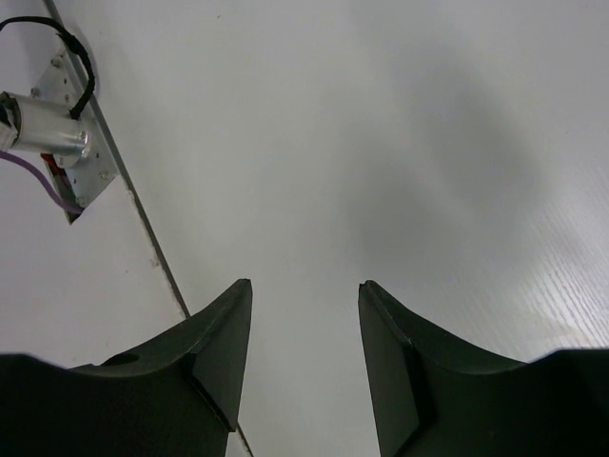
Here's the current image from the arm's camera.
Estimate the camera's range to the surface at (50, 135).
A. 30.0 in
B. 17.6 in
B.
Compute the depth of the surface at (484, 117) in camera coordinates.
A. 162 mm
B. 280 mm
B.
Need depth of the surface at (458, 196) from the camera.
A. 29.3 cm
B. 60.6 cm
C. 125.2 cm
A.
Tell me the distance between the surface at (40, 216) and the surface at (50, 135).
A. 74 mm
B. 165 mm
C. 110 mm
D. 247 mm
B.
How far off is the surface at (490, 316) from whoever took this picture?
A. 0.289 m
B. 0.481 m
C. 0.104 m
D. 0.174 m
A.
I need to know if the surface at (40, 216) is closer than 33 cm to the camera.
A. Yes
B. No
B.
